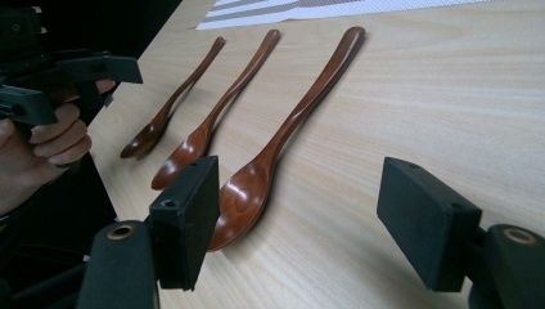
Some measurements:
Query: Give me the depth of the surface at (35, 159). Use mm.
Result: 283 millimetres
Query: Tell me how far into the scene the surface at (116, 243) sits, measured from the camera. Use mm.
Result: 61 millimetres
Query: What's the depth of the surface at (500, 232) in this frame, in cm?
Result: 6.2 centimetres
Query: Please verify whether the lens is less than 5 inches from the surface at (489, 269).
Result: yes
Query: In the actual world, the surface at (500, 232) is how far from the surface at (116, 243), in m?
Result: 0.085 metres
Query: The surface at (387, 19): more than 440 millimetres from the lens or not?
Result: no
